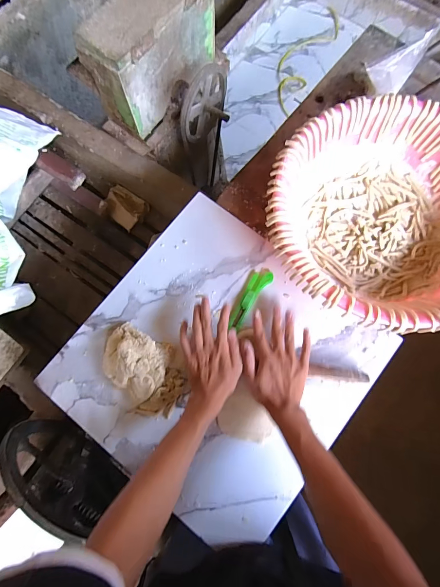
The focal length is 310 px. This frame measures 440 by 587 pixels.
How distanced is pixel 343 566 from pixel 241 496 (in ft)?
0.696

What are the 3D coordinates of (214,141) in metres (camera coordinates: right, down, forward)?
(-0.020, -0.550, 1.115)

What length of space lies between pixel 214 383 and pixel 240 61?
74.44 inches

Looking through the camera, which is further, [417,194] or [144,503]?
[417,194]

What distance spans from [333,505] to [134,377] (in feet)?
1.162

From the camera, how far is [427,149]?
601 mm

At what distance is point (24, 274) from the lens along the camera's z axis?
1.010 meters

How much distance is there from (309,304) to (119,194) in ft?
2.535

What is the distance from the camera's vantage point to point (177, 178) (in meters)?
0.896

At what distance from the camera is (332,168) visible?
0.628 meters

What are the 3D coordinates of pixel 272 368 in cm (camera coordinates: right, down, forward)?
(8.6, 12.3, 50.7)

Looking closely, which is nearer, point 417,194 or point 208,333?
point 208,333

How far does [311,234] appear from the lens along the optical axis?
0.627 m

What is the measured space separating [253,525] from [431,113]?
79.1 cm

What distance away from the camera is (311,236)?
626 mm

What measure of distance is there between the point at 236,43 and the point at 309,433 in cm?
186.4

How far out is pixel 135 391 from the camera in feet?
1.810

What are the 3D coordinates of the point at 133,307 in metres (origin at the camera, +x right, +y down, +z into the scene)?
(-0.170, 0.028, 0.602)

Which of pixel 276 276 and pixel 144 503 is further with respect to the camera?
pixel 276 276

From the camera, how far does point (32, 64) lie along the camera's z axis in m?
1.204

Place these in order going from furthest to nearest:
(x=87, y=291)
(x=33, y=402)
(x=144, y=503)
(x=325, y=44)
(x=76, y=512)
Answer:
(x=325, y=44)
(x=87, y=291)
(x=33, y=402)
(x=76, y=512)
(x=144, y=503)

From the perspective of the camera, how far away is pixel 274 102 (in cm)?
167.6

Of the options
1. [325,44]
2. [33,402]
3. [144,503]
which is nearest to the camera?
[144,503]
